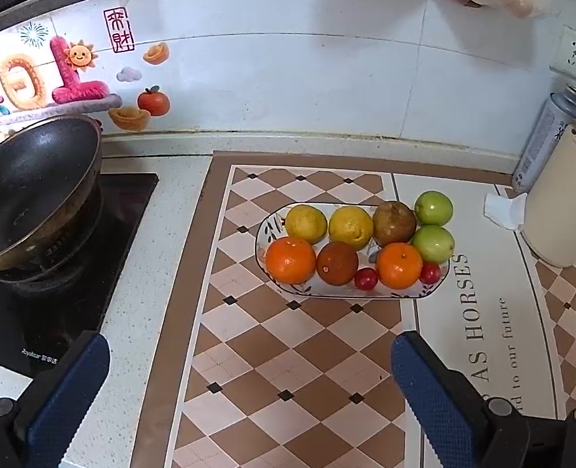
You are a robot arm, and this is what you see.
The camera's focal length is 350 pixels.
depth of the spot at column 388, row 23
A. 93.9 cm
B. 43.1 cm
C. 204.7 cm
B.
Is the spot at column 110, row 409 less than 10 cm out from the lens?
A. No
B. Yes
A.
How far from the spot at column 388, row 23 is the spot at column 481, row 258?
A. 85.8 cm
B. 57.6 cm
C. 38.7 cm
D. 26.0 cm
C.
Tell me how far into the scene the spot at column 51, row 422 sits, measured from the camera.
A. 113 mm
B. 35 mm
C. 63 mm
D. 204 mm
C.
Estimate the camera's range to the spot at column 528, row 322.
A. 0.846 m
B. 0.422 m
B.
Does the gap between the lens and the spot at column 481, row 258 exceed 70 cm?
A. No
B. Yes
A.
